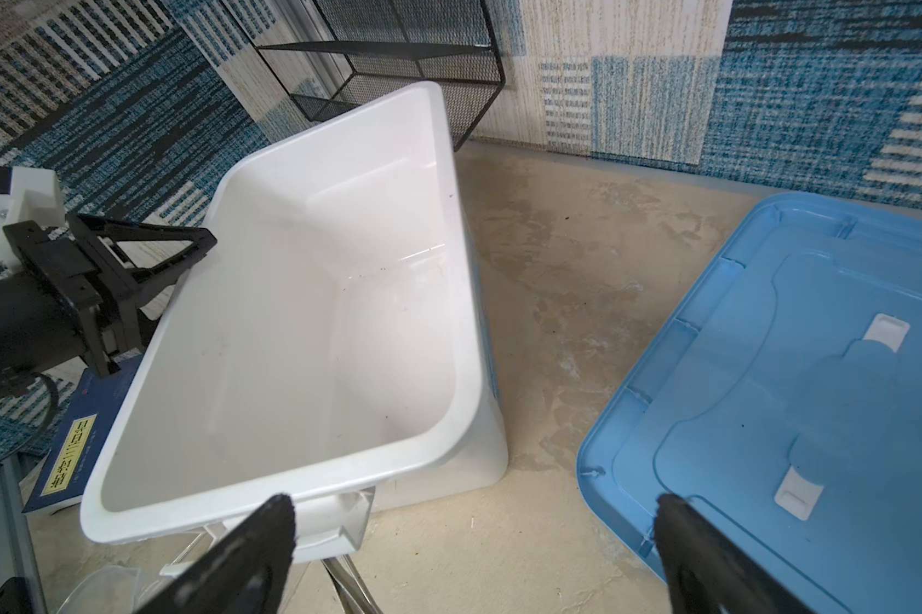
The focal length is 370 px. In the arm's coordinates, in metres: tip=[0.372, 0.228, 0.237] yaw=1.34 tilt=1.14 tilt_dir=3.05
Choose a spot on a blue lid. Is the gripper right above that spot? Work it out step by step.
Blue lid: pixel (822, 365)
Where the gripper would land: (562, 577)
Error right in the image: about 0.210 m
Error up in the image: about 0.115 m
Image right, in the arm's axes = (cos(yaw), sin(yaw)) = (cos(1.34), sin(1.34)) = (0.229, 0.973)
Image up, in the arm's axes = (-sin(yaw), cos(yaw)) = (-0.973, 0.229)
Move = error right * image right + error up * image up = 0.210 * (0.229, 0.973) + 0.115 * (-0.973, 0.229) = (-0.064, 0.231) m
Goal = tip + move = (0.372, 0.228) + (-0.064, 0.231) = (0.308, 0.459) m
Length of the move = sqrt((-0.064)^2 + 0.231^2) = 0.240 m
Lined up (within 0.02 m)? 0.240 >= 0.02, so no
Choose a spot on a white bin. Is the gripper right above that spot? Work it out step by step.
White bin: pixel (311, 386)
Where the gripper would land: (562, 577)
Error right in the image: about -0.221 m
Error up in the image: about 0.152 m
Image right, in the arm's axes = (cos(yaw), sin(yaw)) = (cos(1.34), sin(1.34)) = (0.229, 0.973)
Image up, in the arm's axes = (-sin(yaw), cos(yaw)) = (-0.973, 0.229)
Move = error right * image right + error up * image up = -0.221 * (0.229, 0.973) + 0.152 * (-0.973, 0.229) = (-0.199, -0.180) m
Goal = tip + move = (0.372, 0.228) + (-0.199, -0.180) = (0.173, 0.048) m
Length of the move = sqrt((-0.199)^2 + (-0.180)^2) = 0.268 m
Lined up (within 0.02 m)? 0.268 >= 0.02, so no
